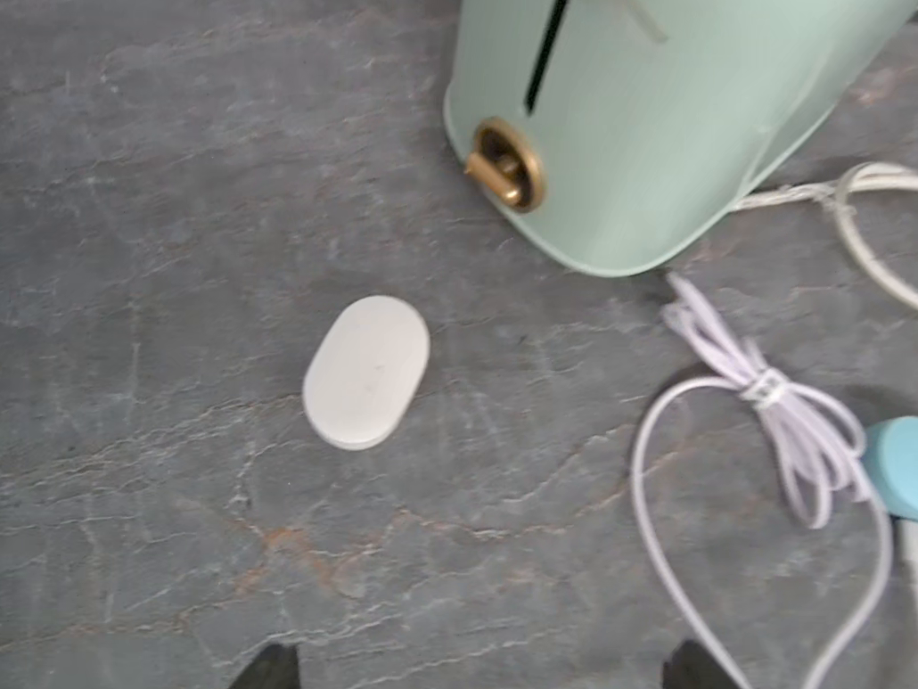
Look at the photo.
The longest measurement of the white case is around 2.4 inches.
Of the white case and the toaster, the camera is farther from the white case.
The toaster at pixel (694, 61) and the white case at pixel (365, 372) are 6.0 inches apart.
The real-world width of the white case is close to 1.6 inches.
